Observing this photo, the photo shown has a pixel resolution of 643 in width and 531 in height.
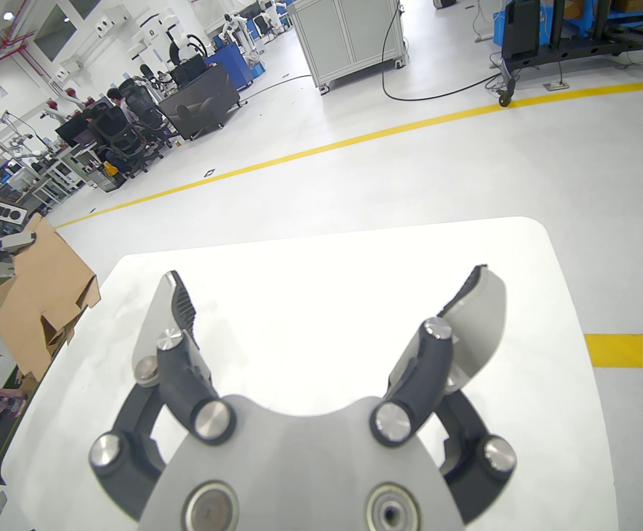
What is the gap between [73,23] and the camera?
3.90m

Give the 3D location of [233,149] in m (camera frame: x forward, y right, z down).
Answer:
(2.483, -0.823, -1.091)

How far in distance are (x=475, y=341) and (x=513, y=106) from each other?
6.522 feet

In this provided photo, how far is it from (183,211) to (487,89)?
2.52 meters

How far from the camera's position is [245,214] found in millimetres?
1686

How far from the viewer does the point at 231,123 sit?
3053mm

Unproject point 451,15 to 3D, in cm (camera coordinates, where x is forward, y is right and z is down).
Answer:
(284.3, 184.1, -313.0)

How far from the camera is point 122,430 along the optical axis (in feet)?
0.20

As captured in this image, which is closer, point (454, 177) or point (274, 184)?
point (454, 177)

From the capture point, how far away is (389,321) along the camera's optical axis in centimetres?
31.3

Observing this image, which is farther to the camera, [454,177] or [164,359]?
[454,177]

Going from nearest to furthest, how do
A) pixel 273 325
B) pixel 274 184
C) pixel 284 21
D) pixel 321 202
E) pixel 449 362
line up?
1. pixel 449 362
2. pixel 273 325
3. pixel 321 202
4. pixel 274 184
5. pixel 284 21

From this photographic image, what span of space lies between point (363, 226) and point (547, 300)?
3.236 feet

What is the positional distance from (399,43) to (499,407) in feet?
9.21

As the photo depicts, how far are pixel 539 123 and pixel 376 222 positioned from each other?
42.52 inches

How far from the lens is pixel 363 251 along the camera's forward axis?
0.39m

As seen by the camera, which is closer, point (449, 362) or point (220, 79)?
point (449, 362)

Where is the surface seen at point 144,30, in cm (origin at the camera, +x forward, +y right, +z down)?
(265.4, -201.0, -270.4)

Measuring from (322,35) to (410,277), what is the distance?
8.283 feet

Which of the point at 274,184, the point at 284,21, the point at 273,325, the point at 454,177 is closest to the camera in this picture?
the point at 273,325

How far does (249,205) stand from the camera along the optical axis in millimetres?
1742

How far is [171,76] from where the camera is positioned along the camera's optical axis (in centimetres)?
282.1

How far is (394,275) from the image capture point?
0.35 meters
